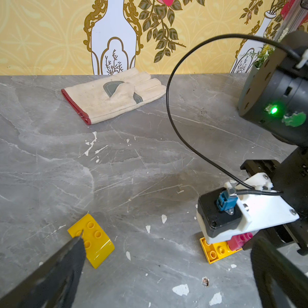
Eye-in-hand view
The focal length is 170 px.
farther from camera (point <186, 105> vs the yellow oblong studded plastic brick at <92, 244>): Point <186, 105>.
point <152, 224> depth: 28 centimeters.
point <179, 41> distance from lens: 55 centimeters.
point <51, 197> camera range: 28 centimeters.
closer to camera (point <196, 252> vs point <267, 210>): Point <267, 210>.
range the yellow oblong studded plastic brick at <92, 244> to point <267, 210>: 21 centimeters.
point <189, 224> depth value: 28 centimeters.
